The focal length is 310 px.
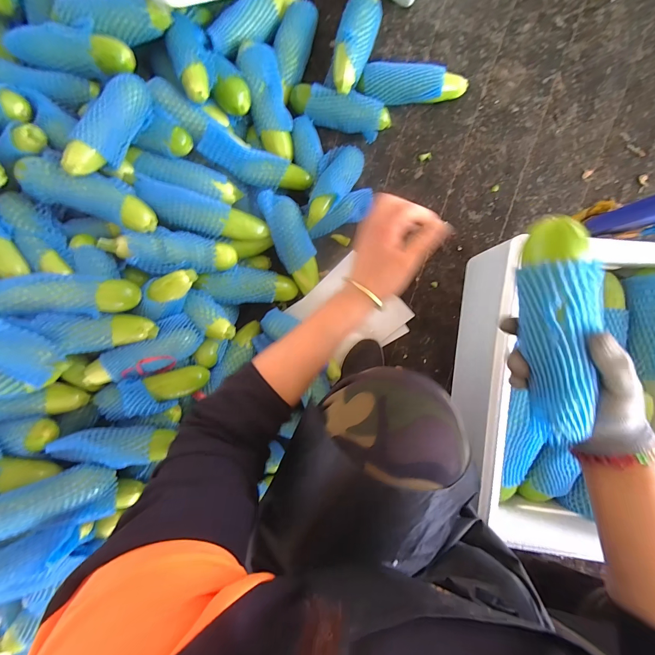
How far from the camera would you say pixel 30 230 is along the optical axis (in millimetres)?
534

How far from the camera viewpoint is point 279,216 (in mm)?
625

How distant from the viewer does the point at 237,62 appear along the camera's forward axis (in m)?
0.635

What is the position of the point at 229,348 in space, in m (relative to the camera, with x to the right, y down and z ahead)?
(-0.217, 0.046, 0.678)

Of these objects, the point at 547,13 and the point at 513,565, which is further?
the point at 547,13

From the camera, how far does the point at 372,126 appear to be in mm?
680

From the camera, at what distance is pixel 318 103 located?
0.664 meters

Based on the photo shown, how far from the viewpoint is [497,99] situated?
0.692m

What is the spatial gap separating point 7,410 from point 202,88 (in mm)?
670

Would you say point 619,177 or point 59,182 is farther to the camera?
point 619,177

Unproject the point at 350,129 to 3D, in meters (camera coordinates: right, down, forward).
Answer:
(0.051, -0.448, 0.692)

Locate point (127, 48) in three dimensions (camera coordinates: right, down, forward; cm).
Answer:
(-36.0, -50.2, 55.2)

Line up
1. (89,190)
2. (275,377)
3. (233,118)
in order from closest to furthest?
(275,377) → (89,190) → (233,118)

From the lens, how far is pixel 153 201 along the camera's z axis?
0.571 metres

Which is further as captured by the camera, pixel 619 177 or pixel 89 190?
pixel 619 177

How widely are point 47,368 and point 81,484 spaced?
210 mm

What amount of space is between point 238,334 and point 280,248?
217 millimetres

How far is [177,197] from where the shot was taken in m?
0.576

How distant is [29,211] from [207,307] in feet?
1.119

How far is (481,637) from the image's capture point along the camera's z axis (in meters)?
0.180

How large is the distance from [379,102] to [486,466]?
2.402ft

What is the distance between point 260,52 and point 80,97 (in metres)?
0.362

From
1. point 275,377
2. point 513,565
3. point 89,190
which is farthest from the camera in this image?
point 89,190
